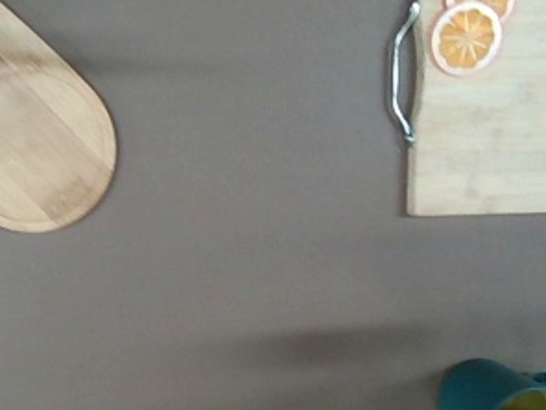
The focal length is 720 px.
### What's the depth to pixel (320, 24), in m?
0.622 metres

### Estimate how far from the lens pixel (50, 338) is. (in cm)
59.3 centimetres

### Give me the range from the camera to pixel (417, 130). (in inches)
24.7 inches

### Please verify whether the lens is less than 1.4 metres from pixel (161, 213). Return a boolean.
True

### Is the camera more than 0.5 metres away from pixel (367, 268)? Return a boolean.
True

